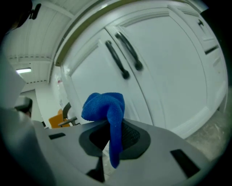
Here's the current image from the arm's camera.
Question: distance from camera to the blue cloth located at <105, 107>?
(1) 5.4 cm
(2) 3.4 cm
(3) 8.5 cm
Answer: 3

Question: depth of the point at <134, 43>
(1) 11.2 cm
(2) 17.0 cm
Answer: 1

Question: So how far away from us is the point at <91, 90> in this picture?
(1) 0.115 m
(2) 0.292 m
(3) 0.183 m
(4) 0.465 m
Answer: 3

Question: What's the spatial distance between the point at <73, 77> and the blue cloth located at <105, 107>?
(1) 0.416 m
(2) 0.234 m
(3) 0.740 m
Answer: 2

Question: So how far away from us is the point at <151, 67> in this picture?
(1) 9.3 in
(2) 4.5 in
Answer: 2

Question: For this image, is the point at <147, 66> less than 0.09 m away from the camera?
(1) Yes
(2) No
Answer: 2

